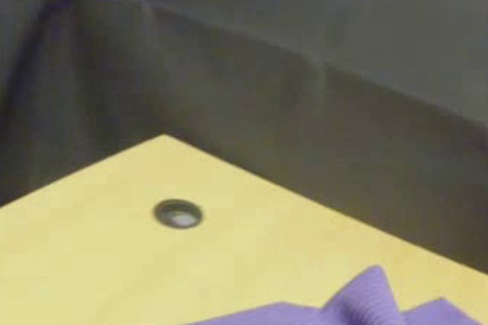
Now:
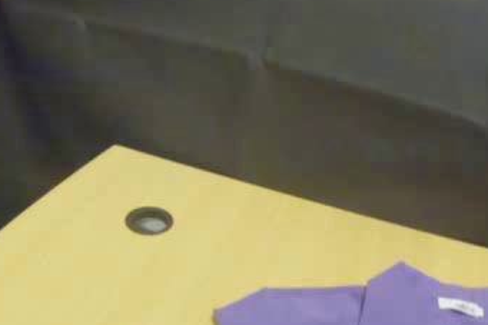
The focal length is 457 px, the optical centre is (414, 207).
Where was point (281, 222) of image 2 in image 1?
[318, 237]
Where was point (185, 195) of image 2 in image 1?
[222, 194]
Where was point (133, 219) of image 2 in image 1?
[162, 210]
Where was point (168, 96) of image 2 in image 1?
[224, 92]
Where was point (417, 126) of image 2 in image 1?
[481, 150]
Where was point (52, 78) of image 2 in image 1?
[113, 61]
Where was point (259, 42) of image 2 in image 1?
[324, 43]
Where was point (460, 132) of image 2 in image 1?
out of view
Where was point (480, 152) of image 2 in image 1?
out of view
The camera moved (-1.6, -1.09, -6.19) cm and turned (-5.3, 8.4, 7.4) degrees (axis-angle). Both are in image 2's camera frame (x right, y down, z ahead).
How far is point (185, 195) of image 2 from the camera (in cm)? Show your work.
Match in image 1: (222, 194)
Lens distortion: too large to triangulate
Depth by eye ≈ 57.2 cm
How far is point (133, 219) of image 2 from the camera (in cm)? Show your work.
Match in image 1: (162, 210)
Lens distortion: too large to triangulate
Depth by eye ≈ 49.2 cm
